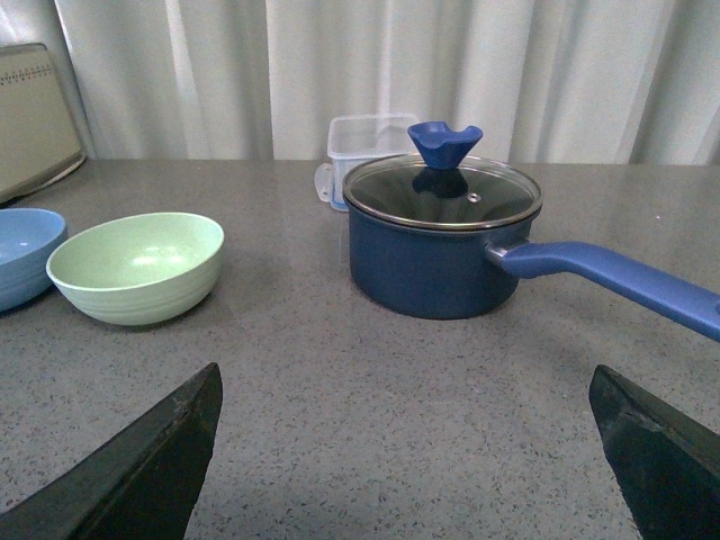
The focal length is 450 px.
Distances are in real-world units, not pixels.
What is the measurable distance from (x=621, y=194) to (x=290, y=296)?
496 millimetres

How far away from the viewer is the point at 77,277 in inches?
14.24

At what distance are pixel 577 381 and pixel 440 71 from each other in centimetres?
53.8

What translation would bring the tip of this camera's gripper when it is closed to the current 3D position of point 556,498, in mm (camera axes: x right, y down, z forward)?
(95, 95, 134)

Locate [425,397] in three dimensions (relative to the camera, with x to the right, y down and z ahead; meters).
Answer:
(0.043, 0.081, 0.295)

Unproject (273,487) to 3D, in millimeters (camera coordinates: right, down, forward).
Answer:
(-47, 115, 241)

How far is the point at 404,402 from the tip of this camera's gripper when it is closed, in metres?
0.203

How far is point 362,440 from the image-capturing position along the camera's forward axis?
266mm

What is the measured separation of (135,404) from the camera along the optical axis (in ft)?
0.956

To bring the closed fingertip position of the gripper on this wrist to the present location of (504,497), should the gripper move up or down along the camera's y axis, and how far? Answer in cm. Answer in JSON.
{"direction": "down", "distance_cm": 9.5}

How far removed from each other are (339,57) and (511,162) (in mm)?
324

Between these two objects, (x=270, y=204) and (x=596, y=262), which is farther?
(x=270, y=204)

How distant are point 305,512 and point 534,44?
2.270ft

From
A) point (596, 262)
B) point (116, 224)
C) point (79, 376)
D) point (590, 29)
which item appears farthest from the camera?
point (590, 29)

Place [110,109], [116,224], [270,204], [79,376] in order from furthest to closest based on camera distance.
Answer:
[110,109] > [270,204] > [116,224] > [79,376]

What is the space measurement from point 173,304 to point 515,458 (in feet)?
0.849

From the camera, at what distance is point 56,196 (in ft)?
2.043

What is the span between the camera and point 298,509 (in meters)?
0.230

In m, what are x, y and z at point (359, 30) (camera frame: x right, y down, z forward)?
(-0.002, -0.361, 0.656)

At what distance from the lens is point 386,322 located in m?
0.368

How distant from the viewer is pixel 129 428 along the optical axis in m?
0.077

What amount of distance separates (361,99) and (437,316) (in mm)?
467

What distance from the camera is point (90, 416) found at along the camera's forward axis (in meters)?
0.284

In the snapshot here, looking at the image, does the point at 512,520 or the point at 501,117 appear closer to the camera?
the point at 512,520

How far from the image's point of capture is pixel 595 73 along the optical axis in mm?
665

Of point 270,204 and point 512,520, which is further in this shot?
point 270,204

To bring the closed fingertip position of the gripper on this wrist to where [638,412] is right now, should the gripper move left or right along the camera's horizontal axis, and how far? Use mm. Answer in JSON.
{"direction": "right", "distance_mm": 44}
